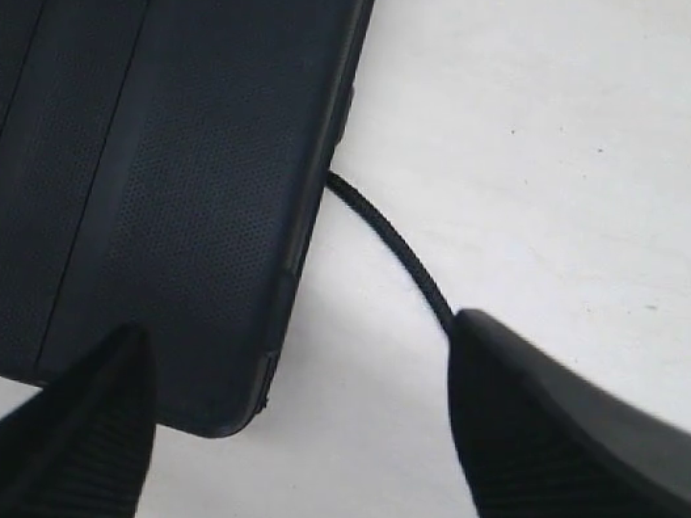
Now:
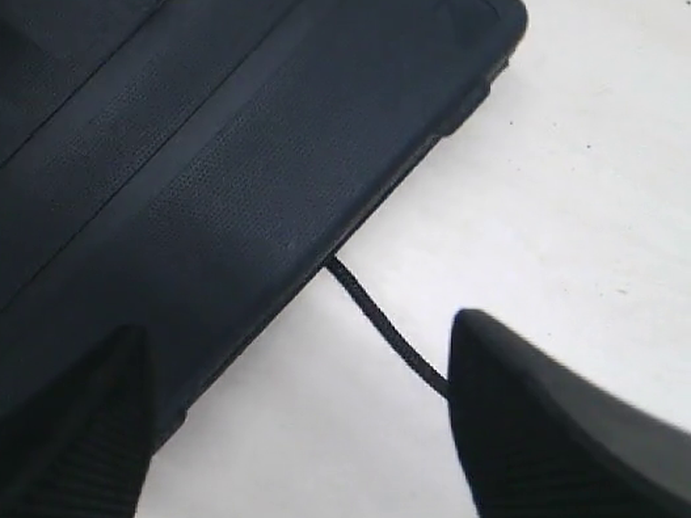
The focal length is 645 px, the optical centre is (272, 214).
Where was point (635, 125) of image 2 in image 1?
[649, 121]
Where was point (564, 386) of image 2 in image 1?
on the gripper
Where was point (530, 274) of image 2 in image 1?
[548, 294]
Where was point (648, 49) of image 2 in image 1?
[657, 37]
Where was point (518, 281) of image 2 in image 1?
[536, 302]
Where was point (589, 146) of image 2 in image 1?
[601, 148]
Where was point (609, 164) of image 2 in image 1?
[624, 167]
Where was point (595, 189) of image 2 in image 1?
[612, 195]
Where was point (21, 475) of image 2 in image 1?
on the gripper
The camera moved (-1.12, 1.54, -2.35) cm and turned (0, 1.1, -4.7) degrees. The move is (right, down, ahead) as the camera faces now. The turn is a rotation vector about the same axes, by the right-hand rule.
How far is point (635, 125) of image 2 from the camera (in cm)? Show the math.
In image 1: (649, 121)
Lens distortion: small
With the camera's turn undone = (649, 121) rotated by (0, -1.1, 4.7) degrees = (639, 152)
Shift in y = 152 - 125 = 27 px
Pixels from centre = 152 - 214 = -62 px
Depth = (focal length * move down - pixels from centre * move ahead) / shift = (645 * 1.54 - (-62) * (-2.35)) / 27 = (993.3 - 145.7) / 27 = 847.6 / 27 = 31.4 cm
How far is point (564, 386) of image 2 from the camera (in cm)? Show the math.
In image 1: it moves with the camera, so can't triangulate
Depth: about 8.6 cm
